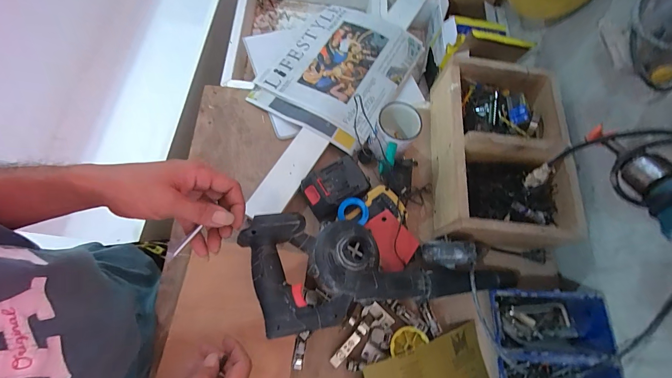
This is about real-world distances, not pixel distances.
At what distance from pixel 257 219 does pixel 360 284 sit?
0.169 meters

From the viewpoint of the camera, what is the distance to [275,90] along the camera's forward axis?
25.05 inches

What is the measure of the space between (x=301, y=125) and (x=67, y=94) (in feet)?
6.488

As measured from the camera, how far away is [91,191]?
11.76 inches

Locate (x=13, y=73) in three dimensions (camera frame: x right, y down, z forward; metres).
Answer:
(-1.731, -0.622, 1.659)

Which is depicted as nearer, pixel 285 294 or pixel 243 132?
pixel 285 294

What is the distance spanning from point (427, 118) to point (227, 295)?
51.7 centimetres

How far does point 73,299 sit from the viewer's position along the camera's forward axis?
0.304 metres

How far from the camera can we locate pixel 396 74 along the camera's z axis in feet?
2.237

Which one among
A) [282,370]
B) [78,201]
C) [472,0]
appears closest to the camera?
[78,201]

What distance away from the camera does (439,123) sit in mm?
626

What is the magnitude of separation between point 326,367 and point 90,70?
2.146 meters

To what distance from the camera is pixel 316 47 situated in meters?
0.684

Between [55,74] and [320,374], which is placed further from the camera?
[55,74]

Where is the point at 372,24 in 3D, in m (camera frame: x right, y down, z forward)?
(0.085, -0.384, 0.723)

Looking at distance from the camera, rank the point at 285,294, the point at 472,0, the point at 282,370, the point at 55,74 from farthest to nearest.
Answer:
the point at 55,74 → the point at 472,0 → the point at 282,370 → the point at 285,294

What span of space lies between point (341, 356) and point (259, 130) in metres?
0.432

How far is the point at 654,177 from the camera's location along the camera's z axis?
32.2 centimetres

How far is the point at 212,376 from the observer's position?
363 mm

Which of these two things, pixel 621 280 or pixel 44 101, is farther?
pixel 44 101

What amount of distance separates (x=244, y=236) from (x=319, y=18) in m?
0.571

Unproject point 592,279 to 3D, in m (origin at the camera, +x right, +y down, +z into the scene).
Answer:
(0.440, 0.154, 0.531)

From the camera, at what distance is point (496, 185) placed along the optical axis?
57.7 cm
